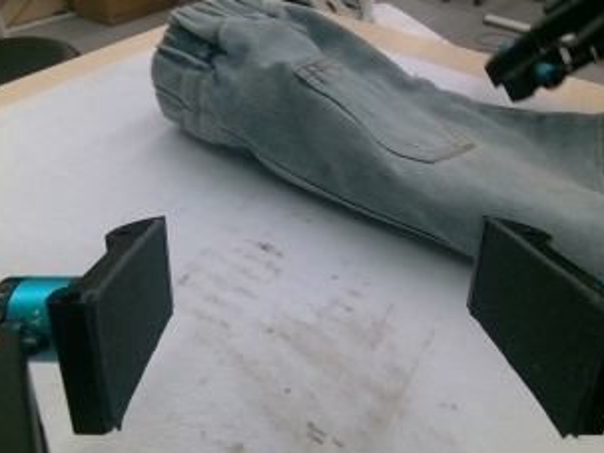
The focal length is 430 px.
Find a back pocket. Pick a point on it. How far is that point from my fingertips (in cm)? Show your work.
Where the fingertips would meet: at (320, 267), depth: about 11.4 cm
Back pocket: at (401, 126), depth: about 27.0 cm
Ahead = object depth - fingertip depth = 27.0 - 11.4 = 15.6 cm
Right of the fingertips: about 6.4 cm
Down from the fingertips: about -7.8 cm
Straight-line distance = sqrt(ahead^2 + right^2 + down^2) = sqrt(15.6^2 + 6.4^2 + (-7.8)^2) = 18.6 cm
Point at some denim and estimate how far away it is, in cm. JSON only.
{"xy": [276, 84], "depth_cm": 25.0}
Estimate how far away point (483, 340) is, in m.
0.21
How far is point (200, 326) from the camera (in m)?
0.21
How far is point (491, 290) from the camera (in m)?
0.10
